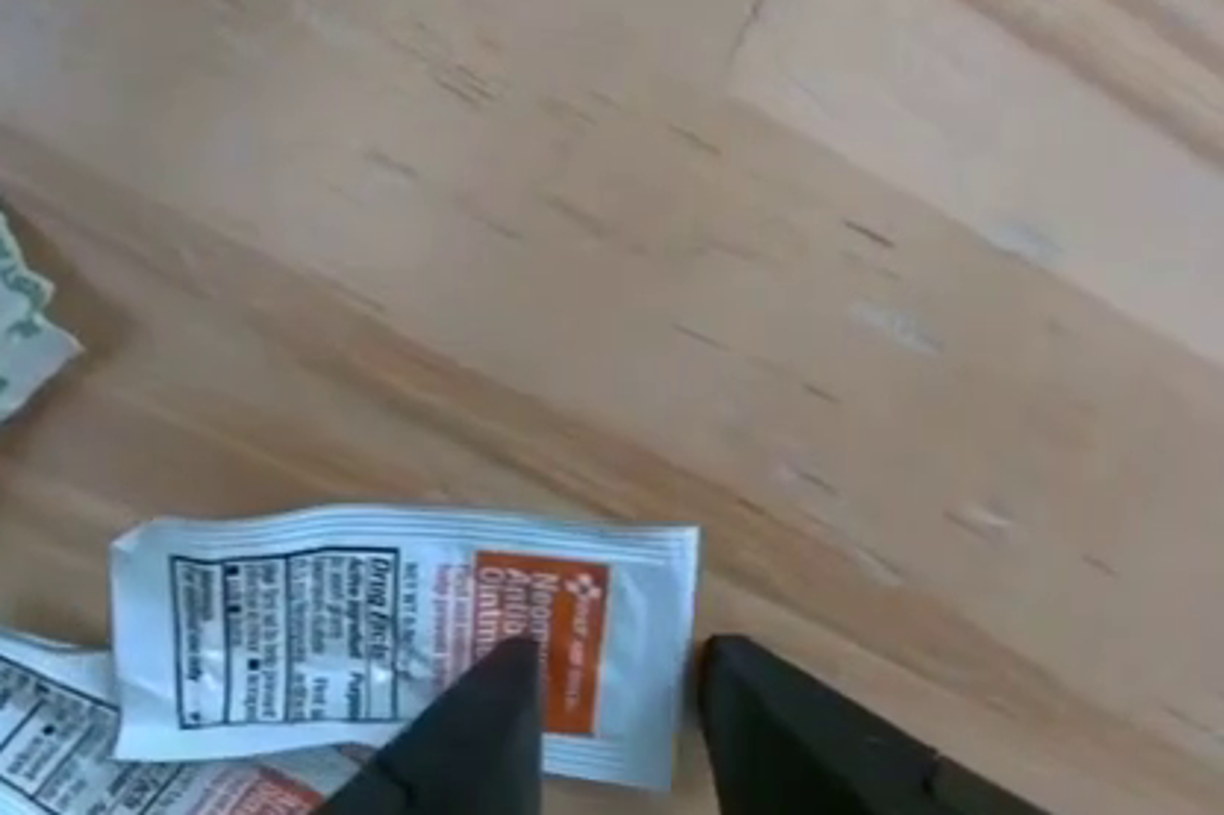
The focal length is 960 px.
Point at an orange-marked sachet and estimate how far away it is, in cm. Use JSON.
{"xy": [404, 642], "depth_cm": 9.7}
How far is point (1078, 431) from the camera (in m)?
0.09
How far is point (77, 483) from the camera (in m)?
0.09
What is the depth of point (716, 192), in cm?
8.2
